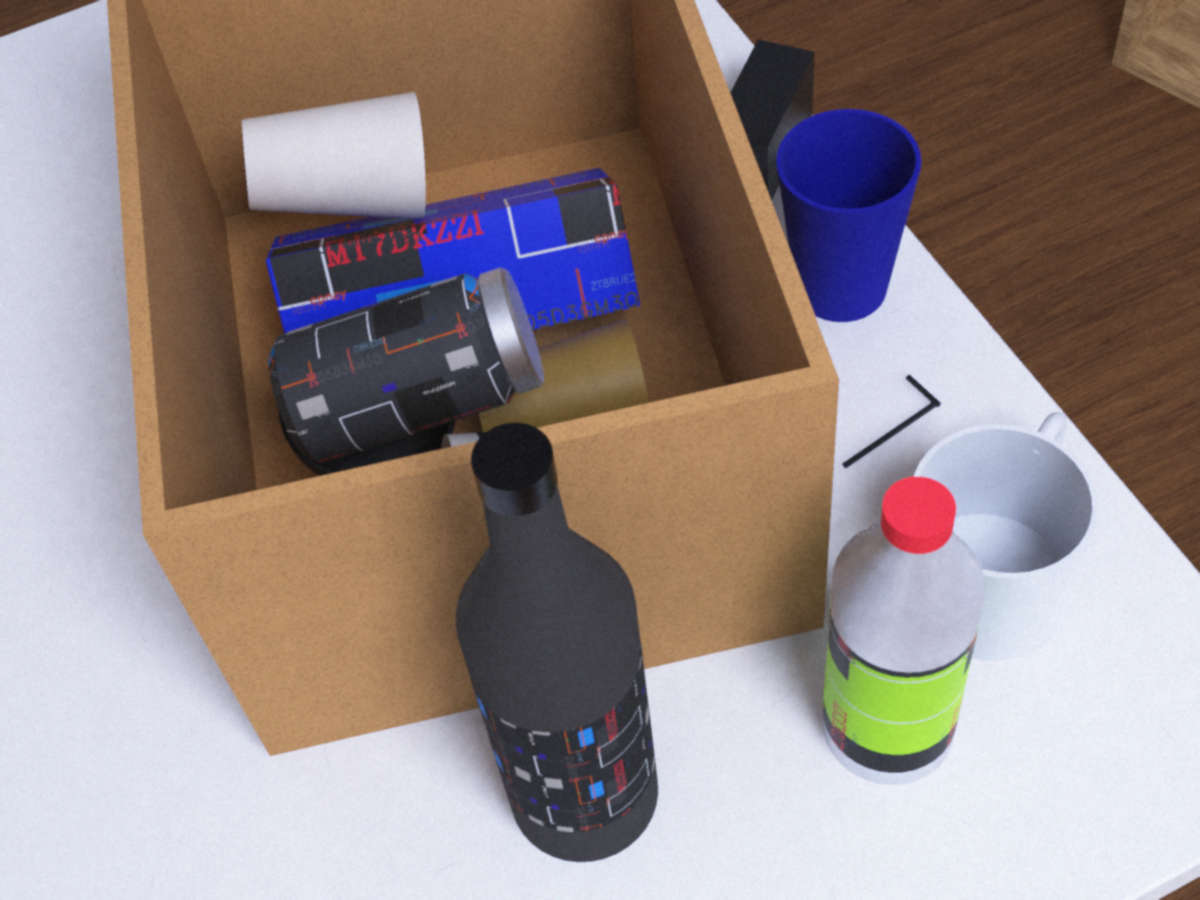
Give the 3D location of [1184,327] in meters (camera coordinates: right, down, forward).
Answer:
(0.720, -0.151, 2.059)

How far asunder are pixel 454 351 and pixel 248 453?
0.691 ft

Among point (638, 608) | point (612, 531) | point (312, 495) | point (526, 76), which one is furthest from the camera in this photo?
point (526, 76)

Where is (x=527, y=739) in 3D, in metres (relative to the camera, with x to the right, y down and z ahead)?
(-0.031, 0.124, 0.717)

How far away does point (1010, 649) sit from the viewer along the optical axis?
34.04 inches

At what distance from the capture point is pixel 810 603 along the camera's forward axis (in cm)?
86.8

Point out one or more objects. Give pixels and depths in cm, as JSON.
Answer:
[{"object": "bottle", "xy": [901, 637], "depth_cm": 72.0}, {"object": "jar", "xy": [404, 365], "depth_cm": 81.6}]

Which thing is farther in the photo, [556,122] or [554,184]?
[556,122]

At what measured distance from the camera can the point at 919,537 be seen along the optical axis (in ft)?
2.23

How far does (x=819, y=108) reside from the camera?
2324 millimetres

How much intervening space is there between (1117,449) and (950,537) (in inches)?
52.64

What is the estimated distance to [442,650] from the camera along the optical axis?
0.82 meters

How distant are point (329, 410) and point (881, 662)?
11.55 inches

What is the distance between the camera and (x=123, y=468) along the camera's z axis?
990 millimetres

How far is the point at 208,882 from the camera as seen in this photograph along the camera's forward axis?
83.9 centimetres

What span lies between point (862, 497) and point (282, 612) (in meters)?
0.34

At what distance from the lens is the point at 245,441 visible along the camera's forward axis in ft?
3.18

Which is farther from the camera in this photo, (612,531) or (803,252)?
(803,252)
